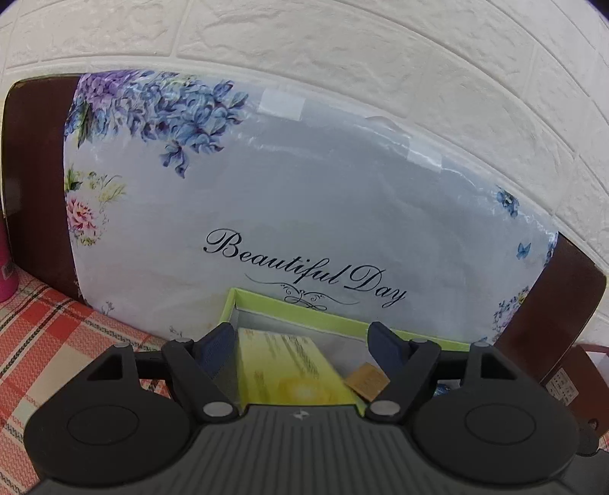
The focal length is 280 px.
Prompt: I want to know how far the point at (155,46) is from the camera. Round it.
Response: ~16 cm.

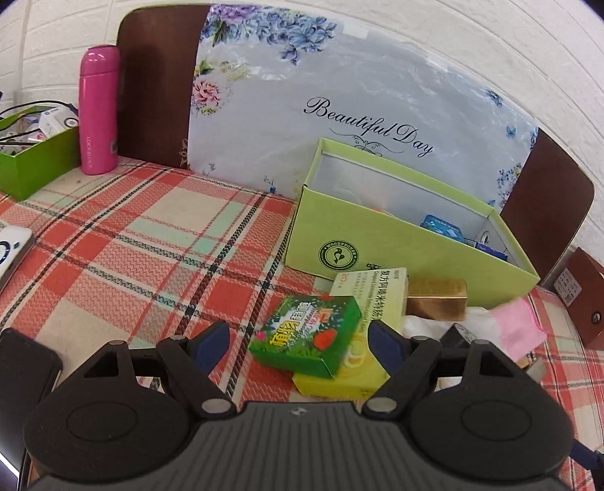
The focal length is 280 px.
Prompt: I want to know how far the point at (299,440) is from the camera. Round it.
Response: ~5 cm.

